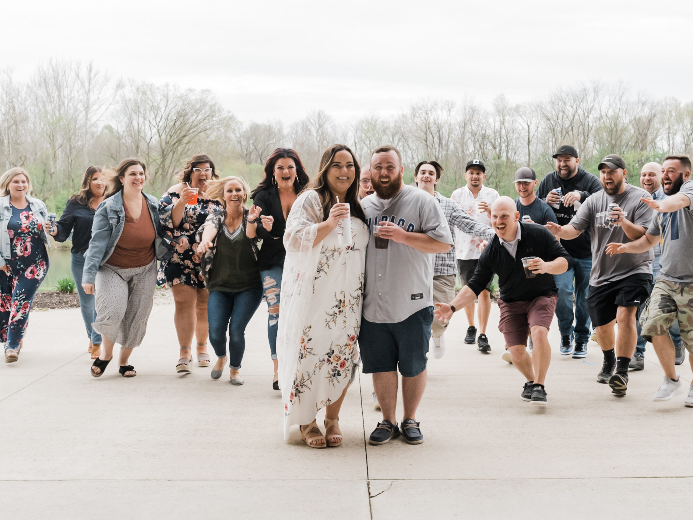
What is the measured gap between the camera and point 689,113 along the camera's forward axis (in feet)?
105

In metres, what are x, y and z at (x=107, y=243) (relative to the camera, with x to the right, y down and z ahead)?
(-2.09, -0.15, 5.23)

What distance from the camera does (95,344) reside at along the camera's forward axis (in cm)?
592

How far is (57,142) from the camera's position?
32.6m

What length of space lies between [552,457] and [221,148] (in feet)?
102

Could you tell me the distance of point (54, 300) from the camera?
990 cm

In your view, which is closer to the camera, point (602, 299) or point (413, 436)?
point (413, 436)

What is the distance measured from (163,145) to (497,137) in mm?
18286

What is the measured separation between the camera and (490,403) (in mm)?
4562

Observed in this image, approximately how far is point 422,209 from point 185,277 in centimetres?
272

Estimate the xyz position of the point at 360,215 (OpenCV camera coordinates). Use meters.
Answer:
(0.08, -0.27, 3.68)

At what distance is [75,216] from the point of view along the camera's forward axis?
619 cm

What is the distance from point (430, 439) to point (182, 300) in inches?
110

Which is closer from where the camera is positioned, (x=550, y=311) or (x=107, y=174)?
(x=550, y=311)

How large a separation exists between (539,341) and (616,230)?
56.6 inches

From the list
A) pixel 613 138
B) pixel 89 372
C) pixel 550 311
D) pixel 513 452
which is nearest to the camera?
pixel 513 452

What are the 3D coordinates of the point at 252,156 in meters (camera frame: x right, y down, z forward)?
(-5.16, -5.69, 32.75)

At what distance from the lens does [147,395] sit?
4757mm

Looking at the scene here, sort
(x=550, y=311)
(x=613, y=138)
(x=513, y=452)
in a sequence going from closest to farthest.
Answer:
(x=513, y=452), (x=550, y=311), (x=613, y=138)

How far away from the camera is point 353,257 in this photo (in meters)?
3.58

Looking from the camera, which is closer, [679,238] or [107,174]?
[679,238]

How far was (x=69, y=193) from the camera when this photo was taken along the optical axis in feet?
101

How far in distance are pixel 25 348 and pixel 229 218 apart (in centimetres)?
305
